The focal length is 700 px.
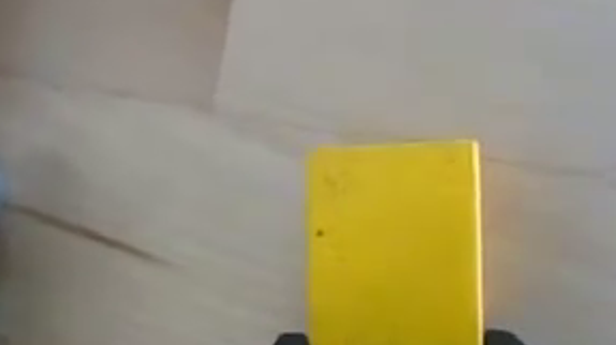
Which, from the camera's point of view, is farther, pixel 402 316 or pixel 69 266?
pixel 69 266

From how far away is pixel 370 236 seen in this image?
0.314 feet

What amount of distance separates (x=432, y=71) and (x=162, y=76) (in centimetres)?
4.6

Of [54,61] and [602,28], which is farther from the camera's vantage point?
[54,61]

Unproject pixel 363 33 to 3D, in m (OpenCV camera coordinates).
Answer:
(0.009, -0.022, 0.114)

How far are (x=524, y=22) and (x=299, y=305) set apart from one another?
57mm

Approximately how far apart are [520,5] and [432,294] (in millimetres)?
47

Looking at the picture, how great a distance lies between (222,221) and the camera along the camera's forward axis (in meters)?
0.119

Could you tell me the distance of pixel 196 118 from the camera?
0.121 meters

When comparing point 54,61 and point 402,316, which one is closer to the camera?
point 402,316

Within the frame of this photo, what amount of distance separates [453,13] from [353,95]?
2.0 centimetres

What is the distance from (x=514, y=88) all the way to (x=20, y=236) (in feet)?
0.297

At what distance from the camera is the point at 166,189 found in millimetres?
122

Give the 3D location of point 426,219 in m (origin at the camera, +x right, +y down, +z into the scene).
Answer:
(0.016, 0.007, 0.095)

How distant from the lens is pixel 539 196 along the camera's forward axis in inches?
4.16

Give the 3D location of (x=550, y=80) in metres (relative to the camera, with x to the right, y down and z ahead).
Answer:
(0.037, -0.014, 0.106)

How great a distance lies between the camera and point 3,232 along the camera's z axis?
13.0 cm

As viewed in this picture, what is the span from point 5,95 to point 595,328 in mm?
110

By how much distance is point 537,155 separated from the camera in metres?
0.106

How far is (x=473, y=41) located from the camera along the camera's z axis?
0.110 m

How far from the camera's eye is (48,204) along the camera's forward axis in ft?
0.418
